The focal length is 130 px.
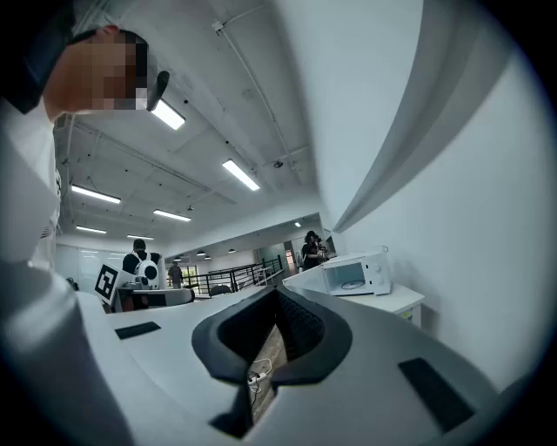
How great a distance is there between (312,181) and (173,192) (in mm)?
4245

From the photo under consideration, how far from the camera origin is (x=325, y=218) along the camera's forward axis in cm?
359.4

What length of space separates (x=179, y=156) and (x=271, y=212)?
290.9cm

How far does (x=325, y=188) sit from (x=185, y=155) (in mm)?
2904

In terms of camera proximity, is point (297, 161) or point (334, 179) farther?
point (297, 161)

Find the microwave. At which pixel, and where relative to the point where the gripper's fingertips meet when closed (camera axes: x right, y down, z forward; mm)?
(357, 273), offset (652, 371, 840)

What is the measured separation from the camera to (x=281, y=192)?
4.177m

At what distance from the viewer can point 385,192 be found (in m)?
0.772

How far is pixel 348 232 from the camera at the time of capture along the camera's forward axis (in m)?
2.269

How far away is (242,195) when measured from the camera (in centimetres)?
434.0

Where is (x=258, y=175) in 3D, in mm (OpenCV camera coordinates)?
(-514, -1225, 3316)

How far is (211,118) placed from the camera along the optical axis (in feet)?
5.260

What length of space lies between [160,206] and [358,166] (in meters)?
5.547

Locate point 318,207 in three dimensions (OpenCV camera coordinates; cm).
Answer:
(114.9, -42.3, 372.3)

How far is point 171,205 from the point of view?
388.8cm

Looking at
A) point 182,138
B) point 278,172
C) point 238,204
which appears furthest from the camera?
point 238,204

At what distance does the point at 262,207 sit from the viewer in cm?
431.5

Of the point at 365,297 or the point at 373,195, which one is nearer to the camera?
the point at 365,297
